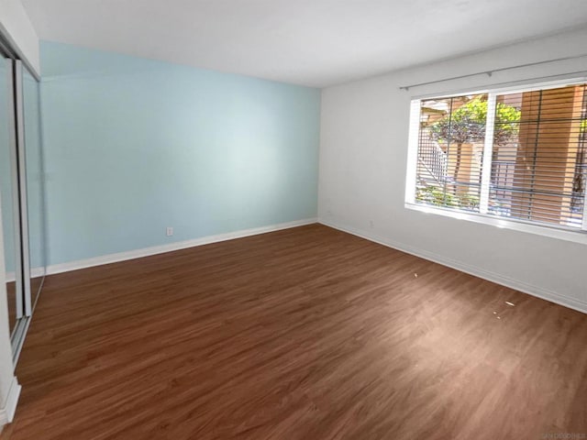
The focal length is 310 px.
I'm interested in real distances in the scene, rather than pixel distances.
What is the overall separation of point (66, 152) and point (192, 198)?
61.5 inches

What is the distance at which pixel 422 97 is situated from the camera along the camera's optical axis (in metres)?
4.16

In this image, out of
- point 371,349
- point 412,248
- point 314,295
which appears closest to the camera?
point 371,349

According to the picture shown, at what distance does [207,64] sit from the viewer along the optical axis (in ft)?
13.7

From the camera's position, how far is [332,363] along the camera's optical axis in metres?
2.15

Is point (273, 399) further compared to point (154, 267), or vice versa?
point (154, 267)

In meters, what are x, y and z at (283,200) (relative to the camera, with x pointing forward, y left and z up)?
(5.64, 0.17, 0.36)

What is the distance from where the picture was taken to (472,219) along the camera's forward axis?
3.79m

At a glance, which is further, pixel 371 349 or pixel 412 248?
pixel 412 248

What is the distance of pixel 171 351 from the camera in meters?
2.24

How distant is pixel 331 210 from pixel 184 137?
9.46 feet

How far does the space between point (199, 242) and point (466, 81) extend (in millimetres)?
4122

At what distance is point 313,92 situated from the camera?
18.7 feet

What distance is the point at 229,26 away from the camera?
2863 millimetres

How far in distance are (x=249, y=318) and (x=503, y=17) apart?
331 centimetres

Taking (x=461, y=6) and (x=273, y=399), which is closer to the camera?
(x=273, y=399)

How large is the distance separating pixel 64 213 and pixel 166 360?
2.48 meters

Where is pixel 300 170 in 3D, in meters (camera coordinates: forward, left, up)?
(5.77, -0.13, 0.92)

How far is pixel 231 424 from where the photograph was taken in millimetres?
1648

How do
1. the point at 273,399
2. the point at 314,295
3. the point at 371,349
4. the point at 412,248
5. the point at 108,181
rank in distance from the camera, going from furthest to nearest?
the point at 412,248 → the point at 108,181 → the point at 314,295 → the point at 371,349 → the point at 273,399

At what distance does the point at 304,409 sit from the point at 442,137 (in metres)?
3.76

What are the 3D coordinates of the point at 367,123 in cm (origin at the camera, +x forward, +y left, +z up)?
(496, -118, 154)

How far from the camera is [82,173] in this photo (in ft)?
11.9
